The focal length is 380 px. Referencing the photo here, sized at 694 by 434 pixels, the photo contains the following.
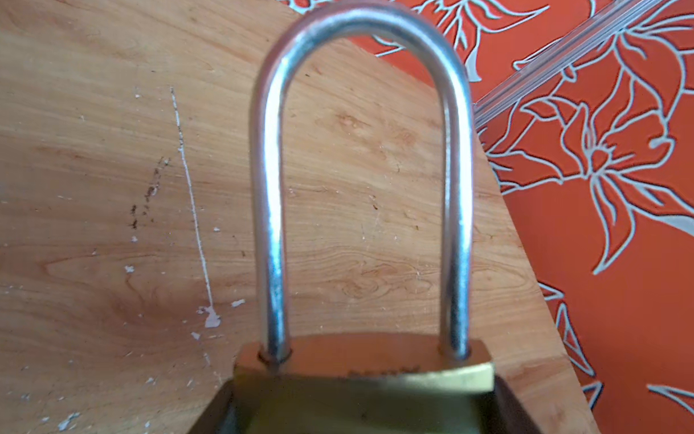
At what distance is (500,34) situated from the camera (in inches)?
25.06

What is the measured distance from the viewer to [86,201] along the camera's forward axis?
9.44 inches

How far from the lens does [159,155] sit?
283 millimetres

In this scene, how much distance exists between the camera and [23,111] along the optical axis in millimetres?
236

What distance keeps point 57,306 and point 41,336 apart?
1.5 cm

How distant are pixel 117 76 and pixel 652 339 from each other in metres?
0.748

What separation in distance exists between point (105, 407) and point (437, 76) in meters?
0.232

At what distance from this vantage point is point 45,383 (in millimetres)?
199

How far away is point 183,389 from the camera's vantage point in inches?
9.31

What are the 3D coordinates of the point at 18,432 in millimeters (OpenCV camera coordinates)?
(-148, 90, 188)

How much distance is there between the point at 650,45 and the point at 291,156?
2.092 feet

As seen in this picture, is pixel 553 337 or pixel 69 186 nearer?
pixel 69 186

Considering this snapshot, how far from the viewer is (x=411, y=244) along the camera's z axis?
44.4cm

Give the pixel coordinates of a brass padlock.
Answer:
(366,401)

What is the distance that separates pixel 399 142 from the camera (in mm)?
519

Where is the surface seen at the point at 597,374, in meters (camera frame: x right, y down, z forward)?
(0.408, 0.236, 0.630)

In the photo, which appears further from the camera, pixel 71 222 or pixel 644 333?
pixel 644 333

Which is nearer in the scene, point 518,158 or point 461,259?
point 461,259
